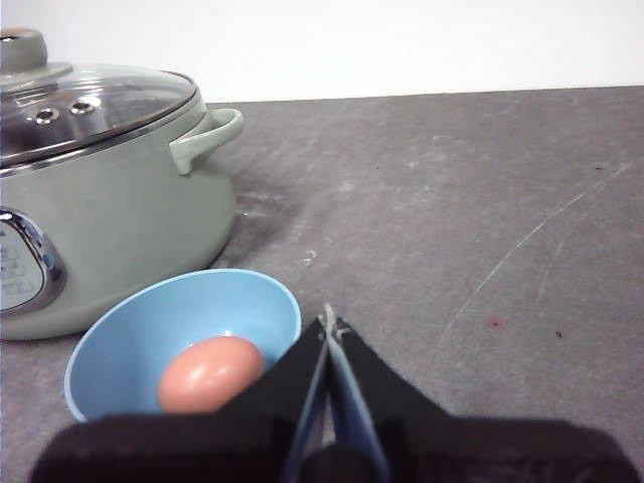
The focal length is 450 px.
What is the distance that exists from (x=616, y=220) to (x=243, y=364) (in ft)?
1.059

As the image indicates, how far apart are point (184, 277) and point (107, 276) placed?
0.188 ft

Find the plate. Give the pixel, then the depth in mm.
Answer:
[130,341], 269 mm

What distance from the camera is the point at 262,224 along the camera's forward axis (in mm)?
450

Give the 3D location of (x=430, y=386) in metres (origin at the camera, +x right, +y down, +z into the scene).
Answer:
(0.058, 0.085, 0.263)

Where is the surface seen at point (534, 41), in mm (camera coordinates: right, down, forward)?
(298, -289, 663)

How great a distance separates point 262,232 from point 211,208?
85mm

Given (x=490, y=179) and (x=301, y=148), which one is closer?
(x=490, y=179)

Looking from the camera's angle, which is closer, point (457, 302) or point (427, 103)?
point (457, 302)

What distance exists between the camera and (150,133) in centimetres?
30.0

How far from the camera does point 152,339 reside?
0.919ft

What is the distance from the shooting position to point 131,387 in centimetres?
25.8

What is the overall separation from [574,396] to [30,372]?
0.343 metres

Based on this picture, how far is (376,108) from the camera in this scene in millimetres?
722

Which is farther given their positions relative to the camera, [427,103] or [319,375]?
[427,103]

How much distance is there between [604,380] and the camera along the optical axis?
9.89 inches

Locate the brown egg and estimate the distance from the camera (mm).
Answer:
[209, 372], 244 mm

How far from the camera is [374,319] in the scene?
12.42 inches

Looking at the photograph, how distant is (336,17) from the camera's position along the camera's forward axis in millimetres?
724
